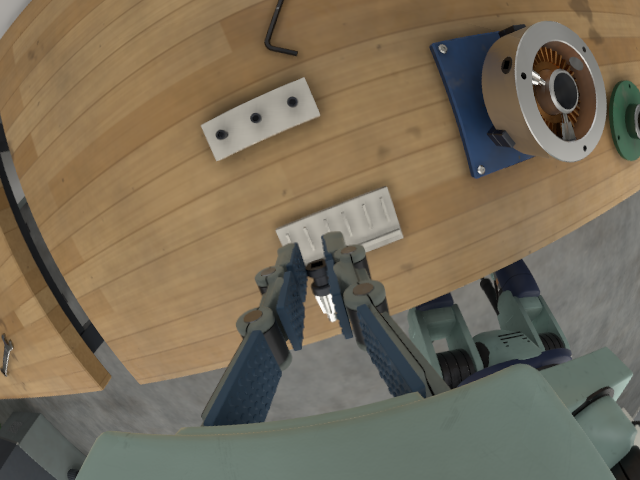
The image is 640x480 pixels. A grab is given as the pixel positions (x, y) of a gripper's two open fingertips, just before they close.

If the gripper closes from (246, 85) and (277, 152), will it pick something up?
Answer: Yes

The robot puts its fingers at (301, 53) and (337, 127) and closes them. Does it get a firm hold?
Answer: No

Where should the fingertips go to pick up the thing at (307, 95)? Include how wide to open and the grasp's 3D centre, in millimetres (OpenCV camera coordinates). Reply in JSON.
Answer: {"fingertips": [[248, 91], [272, 147]], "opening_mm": 63, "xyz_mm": [-59, -118, 272]}

